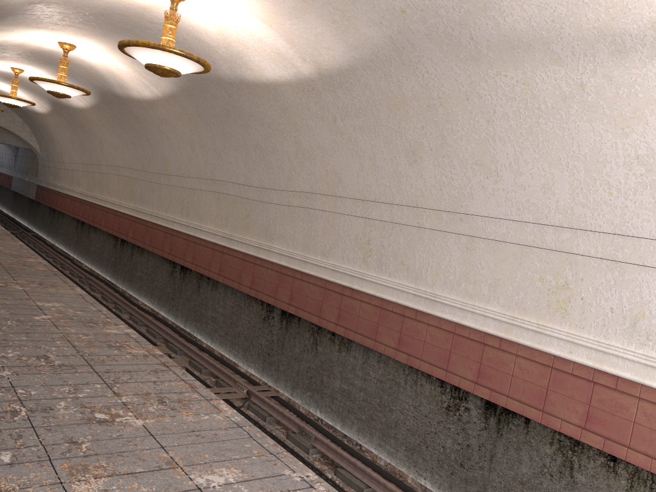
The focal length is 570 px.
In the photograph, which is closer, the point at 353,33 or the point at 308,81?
the point at 353,33

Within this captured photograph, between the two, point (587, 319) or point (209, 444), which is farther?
point (587, 319)

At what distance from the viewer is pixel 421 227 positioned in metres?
6.77

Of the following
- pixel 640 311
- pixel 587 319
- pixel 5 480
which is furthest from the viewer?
pixel 587 319

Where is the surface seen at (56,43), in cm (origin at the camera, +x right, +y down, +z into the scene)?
(-480, -359, 1006)

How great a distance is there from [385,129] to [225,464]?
4167 millimetres

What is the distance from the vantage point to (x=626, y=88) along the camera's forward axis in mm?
4300

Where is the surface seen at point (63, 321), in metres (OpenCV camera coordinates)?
(-3.27, 0.93, 7.01)

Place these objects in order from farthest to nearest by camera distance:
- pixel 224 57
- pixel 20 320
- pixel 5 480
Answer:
pixel 224 57
pixel 20 320
pixel 5 480

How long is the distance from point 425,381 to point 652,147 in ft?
11.8

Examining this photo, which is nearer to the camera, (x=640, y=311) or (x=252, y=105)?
(x=640, y=311)

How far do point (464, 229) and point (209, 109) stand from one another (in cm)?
539

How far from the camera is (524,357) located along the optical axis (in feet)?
18.6

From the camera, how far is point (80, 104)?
1496 cm

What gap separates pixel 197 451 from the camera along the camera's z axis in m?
4.16

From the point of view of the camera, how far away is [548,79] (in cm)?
472

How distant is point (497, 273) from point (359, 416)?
2.85 m

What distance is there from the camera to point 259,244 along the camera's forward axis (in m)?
9.68

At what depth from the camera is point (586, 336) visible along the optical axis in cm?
519

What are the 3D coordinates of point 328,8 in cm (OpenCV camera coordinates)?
(1, -233, 558)

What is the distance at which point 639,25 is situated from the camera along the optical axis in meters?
3.90

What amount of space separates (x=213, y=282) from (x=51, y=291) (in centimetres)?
319

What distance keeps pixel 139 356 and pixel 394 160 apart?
3.66 metres
